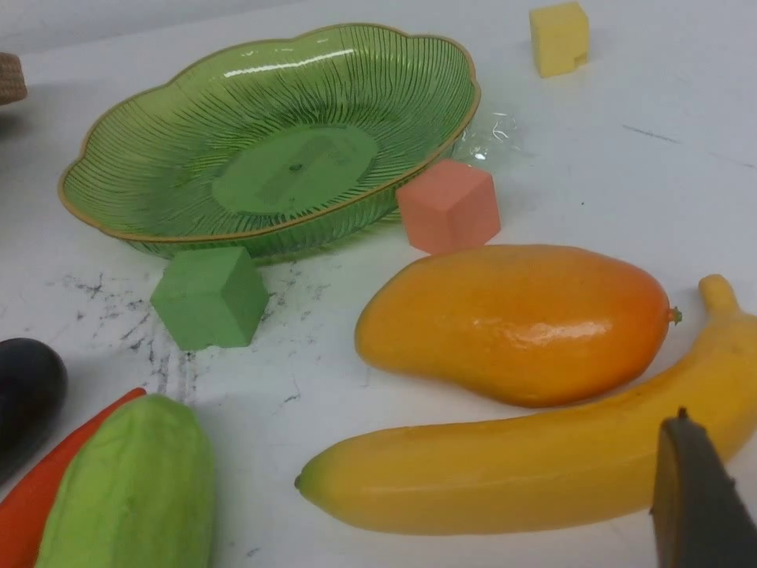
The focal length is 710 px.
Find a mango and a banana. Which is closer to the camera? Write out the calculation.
Mango: at (512, 320), depth ≈ 25.7 cm
Banana: at (529, 462), depth ≈ 22.7 cm
Depths: 22.7 < 25.7
Closer: banana
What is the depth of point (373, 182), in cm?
42.3
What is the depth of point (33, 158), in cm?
54.3
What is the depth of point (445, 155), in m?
0.390
